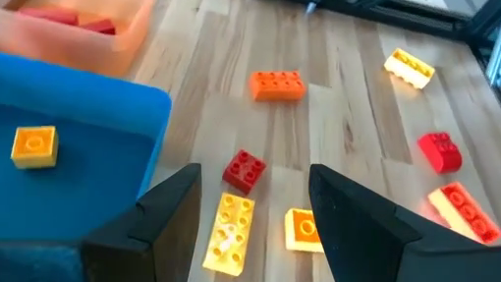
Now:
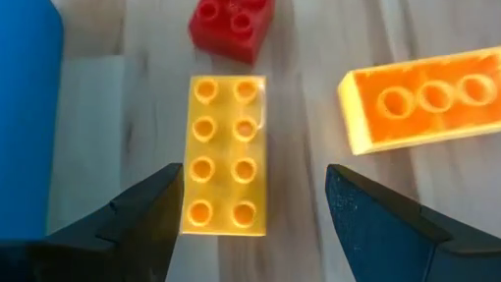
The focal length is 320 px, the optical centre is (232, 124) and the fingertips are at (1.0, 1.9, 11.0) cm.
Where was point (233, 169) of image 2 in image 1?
[234, 237]
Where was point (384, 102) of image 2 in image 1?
[302, 226]
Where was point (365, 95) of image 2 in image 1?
[295, 221]
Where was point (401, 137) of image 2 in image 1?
[307, 242]
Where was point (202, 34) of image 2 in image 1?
[231, 176]
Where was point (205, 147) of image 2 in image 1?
[224, 224]
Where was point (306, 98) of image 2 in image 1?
[269, 217]
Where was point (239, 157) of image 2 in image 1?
[237, 232]
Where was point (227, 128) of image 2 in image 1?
[235, 219]
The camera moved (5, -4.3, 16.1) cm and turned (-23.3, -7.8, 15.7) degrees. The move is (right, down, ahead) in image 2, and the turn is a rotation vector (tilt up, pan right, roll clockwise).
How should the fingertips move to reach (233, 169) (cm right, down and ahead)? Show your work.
Match in image 1: (234, 237)
Lens distortion: small
Without the rotation = (234, 237) rotated by (23.3, 7.8, -15.7) degrees = (289, 94)
Shift in y = 94 − 169 = -75 px
Pixels from centre = 94 − 124 = -30 px
Depth = (focal length × move down − pixels from centre × move ahead) / shift = (320 × (-4.3) − (-30) × 16.1) / (-75) = (-1376 − (-483)) / (-75) = -893 / (-75) = 11.9 cm
Right of the camera = (x − centre x) × depth / focal length = (233 − 232) × 11.9 / 320 = 0.0 cm
Down from the camera = (y − centre y) × depth / focal length = (169 − 124) × 11.9 / 320 = 1.7 cm
From the fingertips = (right, down, depth) − fingertips = (0.0, 1.7, 11.9) − (1.0, 1.9, 11.0) = (-1.0, -0.2, 0.9) cm
Is that point where the fingertips would close? maybe
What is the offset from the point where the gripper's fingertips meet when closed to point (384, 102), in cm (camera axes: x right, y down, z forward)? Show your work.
Match in image 1: (302, 226)
Lens distortion: small
Without the rotation = (302, 226) rotated by (23.3, 7.8, -15.7) degrees = (354, 66)
Shift in y = 66 − 102 = -36 px
Pixels from centre = 66 − 124 = -58 px
Depth = (focal length × move down − pixels from centre × move ahead) / shift = (320 × (-4.3) − (-58) × 16.1) / (-36) = (-1376 − (-933.8)) / (-36) = -442.2 / (-36) = 12.3 cm
Right of the camera = (x − centre x) × depth / focal length = (384 − 232) × 12.3 / 320 = 5.8 cm
Down from the camera = (y − centre y) × depth / focal length = (102 − 124) × 12.3 / 320 = -0.8 cm
From the fingertips = (right, down, depth) − fingertips = (5.8, -0.8, 12.3) − (1.0, 1.9, 11.0) = (4.8, -2.7, 1.3) cm
Is that point where the fingertips would close? no
